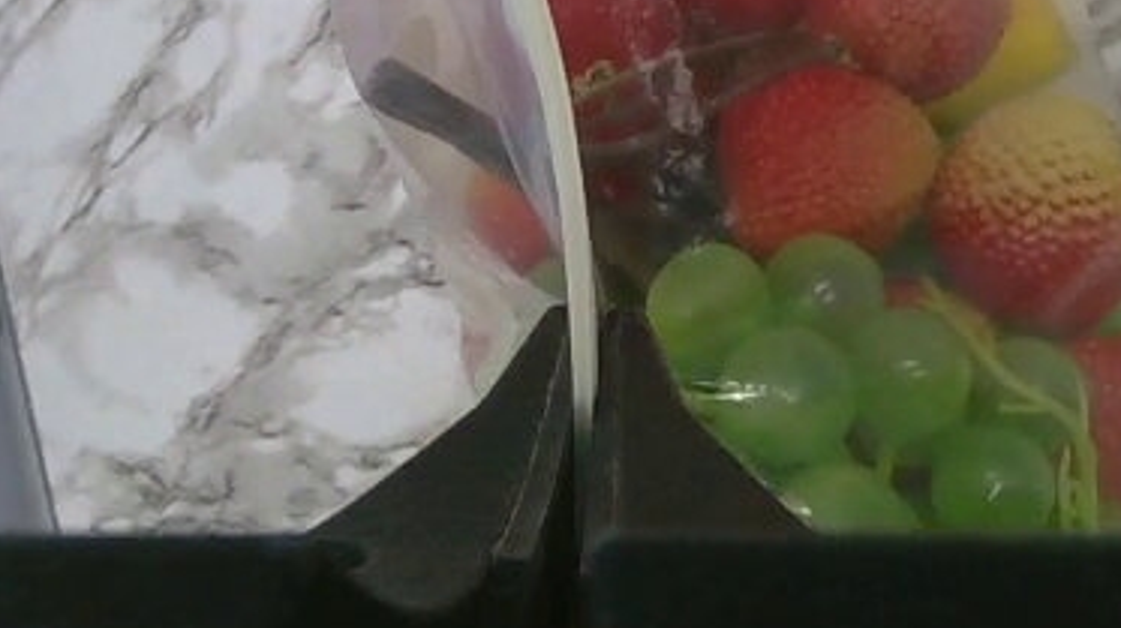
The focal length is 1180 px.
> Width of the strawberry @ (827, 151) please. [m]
About 0.036 metres.
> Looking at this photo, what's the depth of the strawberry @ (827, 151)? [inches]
About 7.7 inches.
